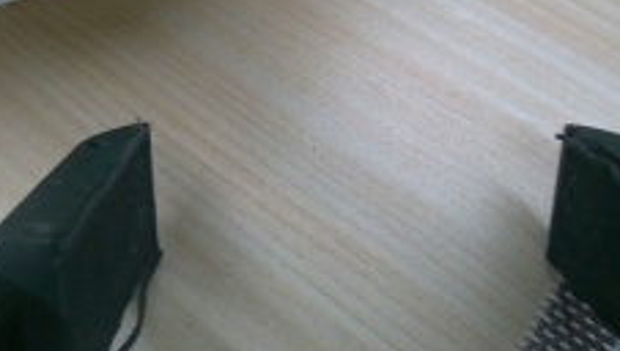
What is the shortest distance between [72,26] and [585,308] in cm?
11.4

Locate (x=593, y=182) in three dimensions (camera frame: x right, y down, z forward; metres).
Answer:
(0.038, 0.001, 0.080)

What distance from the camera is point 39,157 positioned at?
114 mm

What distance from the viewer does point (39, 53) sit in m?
0.123

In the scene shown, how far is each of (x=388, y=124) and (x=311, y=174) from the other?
0.018 metres

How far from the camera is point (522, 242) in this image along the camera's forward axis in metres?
0.107

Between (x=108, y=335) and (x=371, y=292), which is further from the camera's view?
(x=371, y=292)

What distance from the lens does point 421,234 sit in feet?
0.354

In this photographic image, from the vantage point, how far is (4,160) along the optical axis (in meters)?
0.114

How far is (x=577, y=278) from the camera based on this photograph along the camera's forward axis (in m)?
0.092

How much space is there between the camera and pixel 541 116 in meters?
0.117

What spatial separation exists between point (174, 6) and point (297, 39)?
29mm

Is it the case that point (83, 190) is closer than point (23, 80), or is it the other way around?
point (83, 190)

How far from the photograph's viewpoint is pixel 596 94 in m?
0.119

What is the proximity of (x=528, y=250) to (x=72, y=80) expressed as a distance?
0.308 ft

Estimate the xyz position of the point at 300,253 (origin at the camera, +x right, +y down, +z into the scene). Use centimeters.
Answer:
(-0.2, 1.4, 10.7)

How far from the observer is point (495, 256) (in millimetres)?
106

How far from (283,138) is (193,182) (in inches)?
0.75

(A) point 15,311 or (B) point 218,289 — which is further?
(B) point 218,289

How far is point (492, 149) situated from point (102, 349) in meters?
0.077

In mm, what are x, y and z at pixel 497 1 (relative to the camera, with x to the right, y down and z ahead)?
(41, -38, 127)
